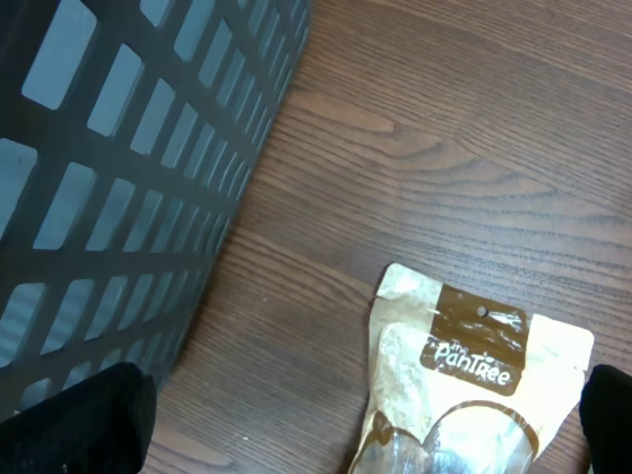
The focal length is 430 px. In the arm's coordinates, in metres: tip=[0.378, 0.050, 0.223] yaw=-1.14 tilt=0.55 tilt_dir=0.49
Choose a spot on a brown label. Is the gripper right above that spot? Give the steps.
Brown label: pixel (475, 348)
Spot straight below the gripper: (362, 312)
Offset right in the image: about 0.080 m
Offset up in the image: about -0.022 m
Image right, in the arm's axes = (cos(yaw), sin(yaw)) = (cos(-1.14), sin(-1.14)) = (0.418, -0.909)
Image up, in the arm's axes = (-sin(yaw), cos(yaw)) = (0.909, 0.418)
Move = offset right * image right + offset up * image up = 0.080 * (0.418, -0.909) + (-0.022) * (0.909, 0.418) = (0.013, -0.082) m
New position = tip + move = (0.378, 0.050) + (0.013, -0.082) = (0.391, -0.032) m
Distance to move = sqrt(0.013^2 + (-0.082)^2) = 0.083 m
Lined up (within 0.02 m)? 0.083 >= 0.02, so no
